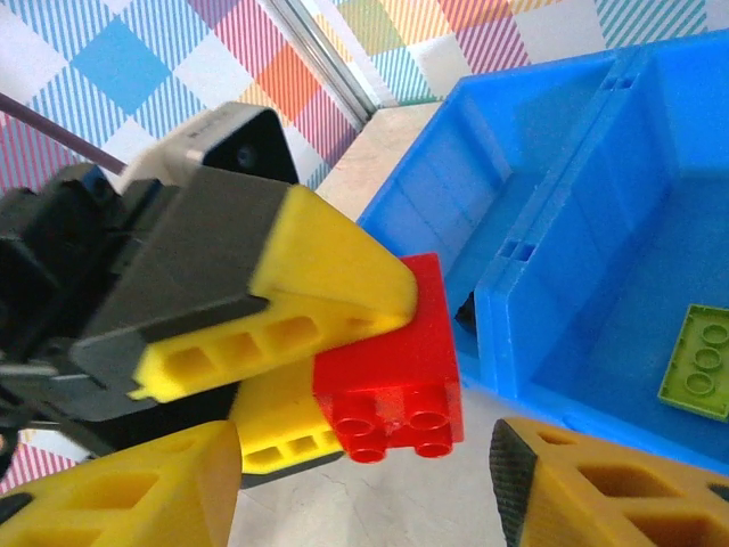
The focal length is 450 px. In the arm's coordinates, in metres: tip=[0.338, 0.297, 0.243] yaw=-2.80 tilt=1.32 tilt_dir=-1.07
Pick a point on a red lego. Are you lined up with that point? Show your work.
Red lego: at (388, 388)
Going straight down, the gripper lands: below the image
Gap right in the image: about 0.008 m
Gap up in the image: about 0.009 m
Image right, in the arm's axes = (cos(yaw), sin(yaw)) = (cos(-2.80), sin(-2.80)) = (-0.942, -0.335)
Image up, in the arm's axes = (-sin(yaw), cos(yaw)) = (0.335, -0.942)
Move = gap right * image right + gap up * image up = 0.008 * (-0.942, -0.335) + 0.009 * (0.335, -0.942) = (-0.005, -0.011) m
New position = tip + move = (0.338, 0.297) + (-0.005, -0.011) = (0.333, 0.286) m
Length of the move = sqrt((-0.005)^2 + (-0.011)^2) = 0.012 m
Lined up (within 0.02 m)? 0.012 < 0.02, so yes
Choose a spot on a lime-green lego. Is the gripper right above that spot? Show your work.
Lime-green lego: at (695, 386)
Going straight down, the gripper lands: below the image
Gap right in the image: about 0.083 m
Gap up in the image: about 0.094 m
Image right, in the arm's axes = (cos(yaw), sin(yaw)) = (cos(-2.80), sin(-2.80)) = (-0.942, -0.335)
Image up, in the arm's axes = (-sin(yaw), cos(yaw)) = (0.335, -0.942)
Move = gap right * image right + gap up * image up = 0.083 * (-0.942, -0.335) + 0.094 * (0.335, -0.942) = (-0.047, -0.116) m
New position = tip + move = (0.338, 0.297) + (-0.047, -0.116) = (0.291, 0.181) m
Length of the move = sqrt((-0.047)^2 + (-0.116)^2) = 0.125 m
Lined up (within 0.02 m)? 0.125 >= 0.02, so no
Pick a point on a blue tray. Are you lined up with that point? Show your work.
Blue tray: at (563, 185)
Going straight down, the gripper lands: below the image
Gap right in the image: about 0.069 m
Gap up in the image: about 0.180 m
Image right, in the arm's axes = (cos(yaw), sin(yaw)) = (cos(-2.80), sin(-2.80)) = (-0.942, -0.335)
Image up, in the arm's axes = (-sin(yaw), cos(yaw)) = (0.335, -0.942)
Move = gap right * image right + gap up * image up = 0.069 * (-0.942, -0.335) + 0.180 * (0.335, -0.942) = (-0.005, -0.193) m
New position = tip + move = (0.338, 0.297) + (-0.005, -0.193) = (0.333, 0.104) m
Length of the move = sqrt((-0.005)^2 + (-0.193)^2) = 0.193 m
Lined up (within 0.02 m)? 0.193 >= 0.02, so no
